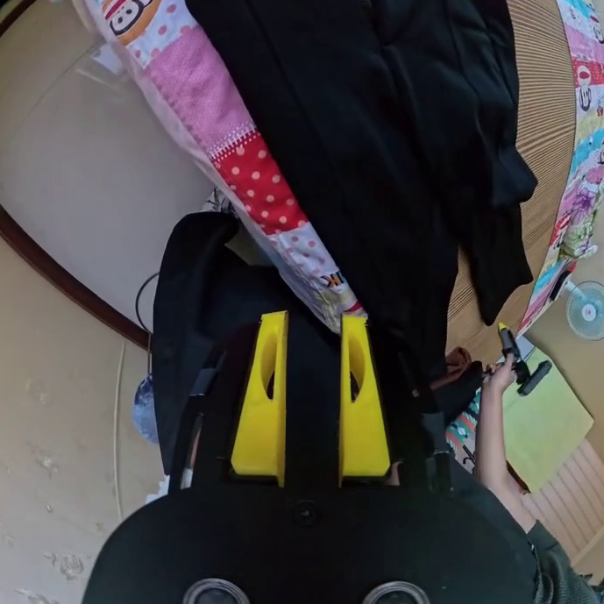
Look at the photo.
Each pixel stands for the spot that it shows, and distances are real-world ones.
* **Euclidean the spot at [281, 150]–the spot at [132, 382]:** 86.6 cm
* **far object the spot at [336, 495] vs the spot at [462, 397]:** the spot at [462, 397]
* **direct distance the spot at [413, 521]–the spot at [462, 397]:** 97.1 cm
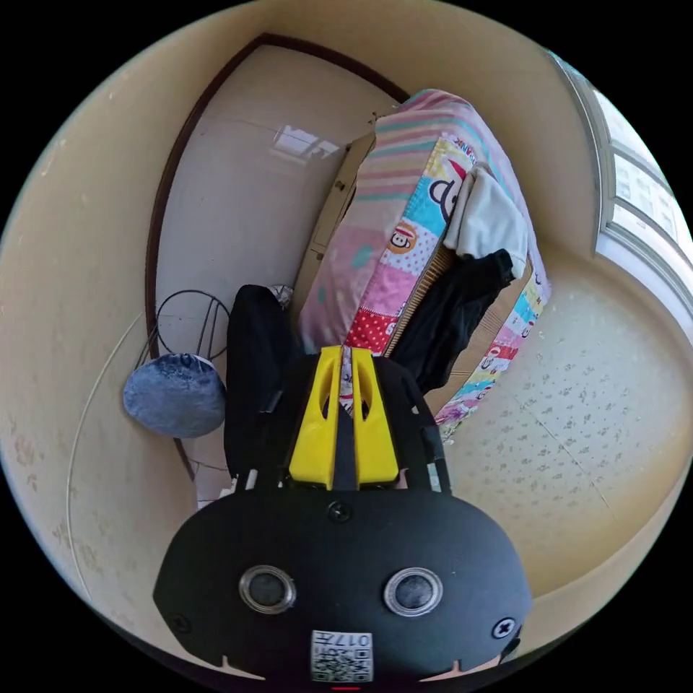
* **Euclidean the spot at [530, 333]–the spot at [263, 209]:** 193.1 cm
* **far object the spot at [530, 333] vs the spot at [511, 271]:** the spot at [530, 333]
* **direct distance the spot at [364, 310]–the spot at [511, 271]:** 41.4 cm
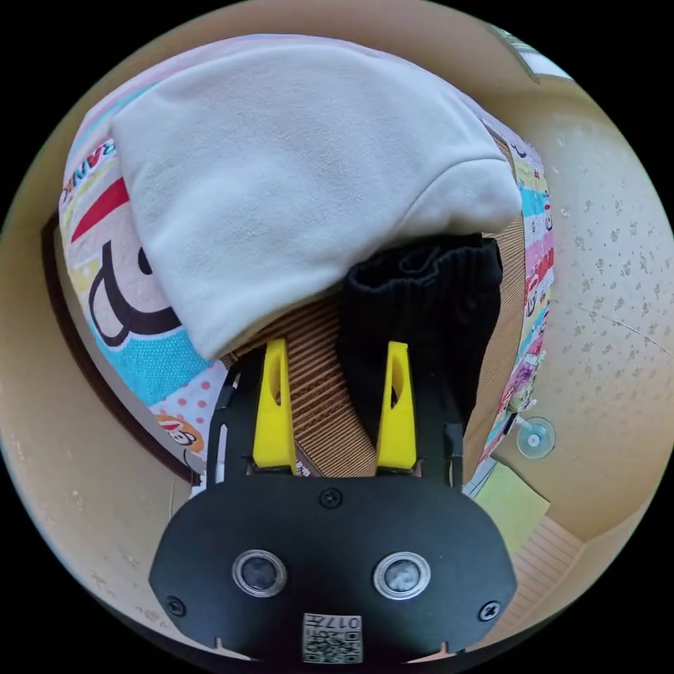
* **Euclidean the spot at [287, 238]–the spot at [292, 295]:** 3.2 cm
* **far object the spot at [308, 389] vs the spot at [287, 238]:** the spot at [308, 389]
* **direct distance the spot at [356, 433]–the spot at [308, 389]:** 11.9 cm
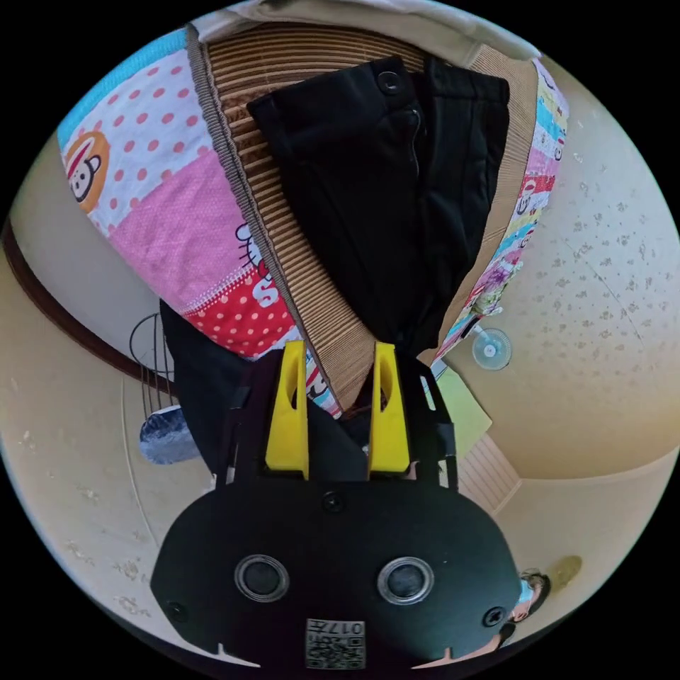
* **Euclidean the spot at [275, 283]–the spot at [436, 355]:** 144.1 cm
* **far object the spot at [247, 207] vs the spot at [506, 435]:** the spot at [506, 435]
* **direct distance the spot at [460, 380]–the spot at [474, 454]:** 114.4 cm
